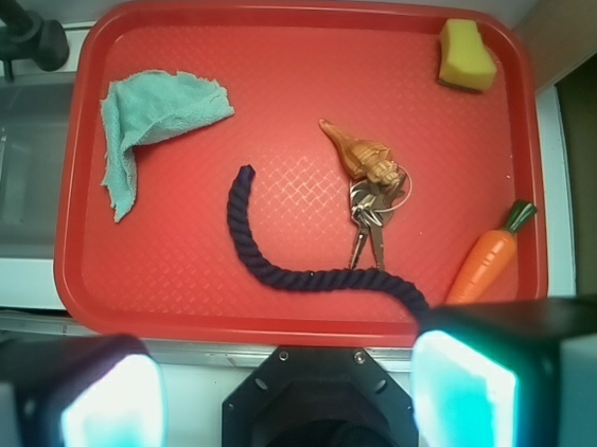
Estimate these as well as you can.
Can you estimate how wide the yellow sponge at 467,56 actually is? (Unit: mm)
42mm
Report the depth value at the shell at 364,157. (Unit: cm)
27.0cm
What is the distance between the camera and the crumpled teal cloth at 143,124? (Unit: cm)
29.4cm
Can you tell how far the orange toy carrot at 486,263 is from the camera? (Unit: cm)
28.0cm
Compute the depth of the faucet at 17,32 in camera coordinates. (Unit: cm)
26.8cm
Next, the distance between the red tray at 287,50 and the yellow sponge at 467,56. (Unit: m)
0.157m
